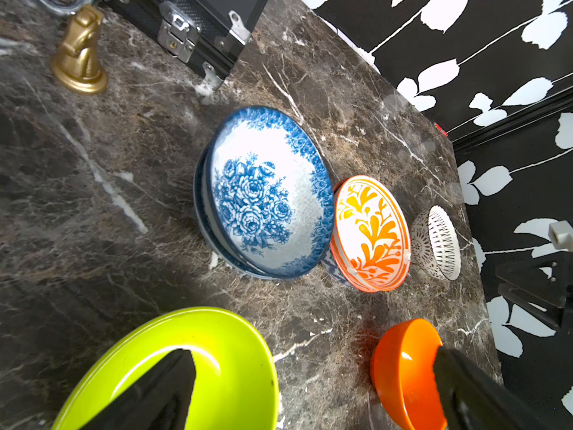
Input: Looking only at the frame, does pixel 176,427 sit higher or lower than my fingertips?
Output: lower
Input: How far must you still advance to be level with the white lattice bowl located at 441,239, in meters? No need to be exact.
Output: 0.32m
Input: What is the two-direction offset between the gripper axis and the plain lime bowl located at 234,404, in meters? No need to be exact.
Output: left by 0.06m, down by 0.10m
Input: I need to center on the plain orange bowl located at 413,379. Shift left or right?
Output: right
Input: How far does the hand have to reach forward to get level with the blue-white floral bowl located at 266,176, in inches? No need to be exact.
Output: 6in
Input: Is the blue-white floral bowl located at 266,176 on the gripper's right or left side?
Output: left
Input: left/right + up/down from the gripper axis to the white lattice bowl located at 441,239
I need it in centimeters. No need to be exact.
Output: right by 23cm, down by 15cm
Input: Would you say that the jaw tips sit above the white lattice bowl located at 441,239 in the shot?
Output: no
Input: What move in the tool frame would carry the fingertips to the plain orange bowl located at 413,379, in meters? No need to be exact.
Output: right by 0.13m, down by 0.23m, forward by 0.14m
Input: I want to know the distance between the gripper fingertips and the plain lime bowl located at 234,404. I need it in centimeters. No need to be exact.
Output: 12cm
